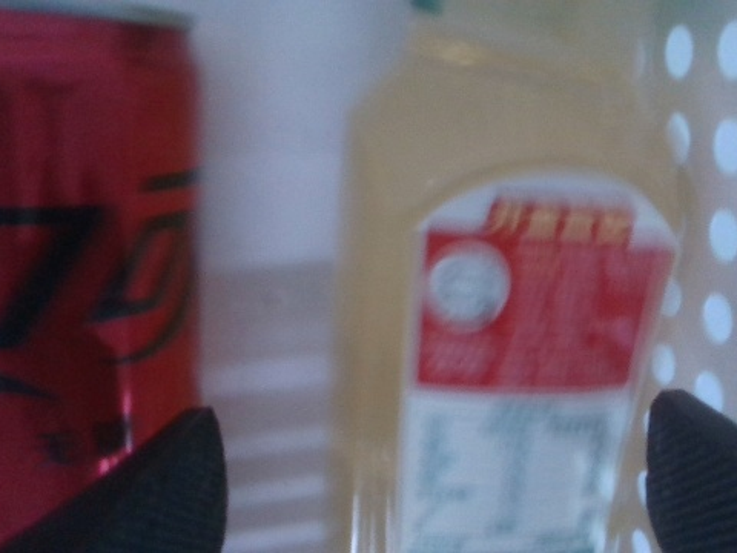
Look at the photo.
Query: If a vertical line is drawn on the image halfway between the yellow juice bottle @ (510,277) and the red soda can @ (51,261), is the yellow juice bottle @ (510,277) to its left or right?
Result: right
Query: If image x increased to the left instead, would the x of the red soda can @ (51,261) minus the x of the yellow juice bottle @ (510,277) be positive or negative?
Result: positive
